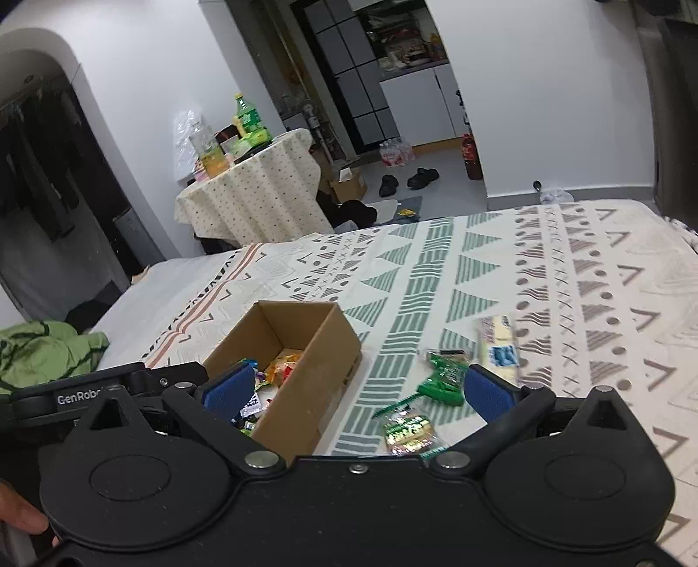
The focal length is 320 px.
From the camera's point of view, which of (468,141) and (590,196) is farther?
(468,141)

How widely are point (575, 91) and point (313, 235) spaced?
125.3 cm

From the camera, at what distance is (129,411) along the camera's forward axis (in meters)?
0.063

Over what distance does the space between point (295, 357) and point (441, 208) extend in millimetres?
1492

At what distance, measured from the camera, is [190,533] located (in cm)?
3.4

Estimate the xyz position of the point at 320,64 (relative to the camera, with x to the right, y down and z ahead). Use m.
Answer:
(-0.394, -2.310, 2.803)

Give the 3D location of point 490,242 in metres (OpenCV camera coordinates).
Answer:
(0.228, -0.076, 0.528)

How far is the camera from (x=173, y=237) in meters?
1.707

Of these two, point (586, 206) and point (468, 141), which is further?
point (468, 141)

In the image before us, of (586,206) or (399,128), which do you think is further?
(399,128)

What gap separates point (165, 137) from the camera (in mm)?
1573

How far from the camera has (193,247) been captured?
1794 mm

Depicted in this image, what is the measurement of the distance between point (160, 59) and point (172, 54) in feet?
0.266

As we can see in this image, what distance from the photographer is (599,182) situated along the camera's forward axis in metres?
1.168

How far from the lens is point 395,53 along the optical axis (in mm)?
2367

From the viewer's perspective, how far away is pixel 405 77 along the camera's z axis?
222.6 cm

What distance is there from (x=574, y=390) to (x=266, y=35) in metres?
3.766

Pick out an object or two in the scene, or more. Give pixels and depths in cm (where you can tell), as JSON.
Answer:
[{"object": "green cloth", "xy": [44, 349]}, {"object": "bedspread", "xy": [588, 284], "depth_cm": 35.9}, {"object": "shiny green-labelled packet", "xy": [408, 429], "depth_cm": 29.9}, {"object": "pale yellow packet", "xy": [497, 344], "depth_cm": 33.4}, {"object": "open cardboard box", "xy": [331, 349], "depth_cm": 36.8}, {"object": "green packet", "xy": [444, 377], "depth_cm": 32.4}]
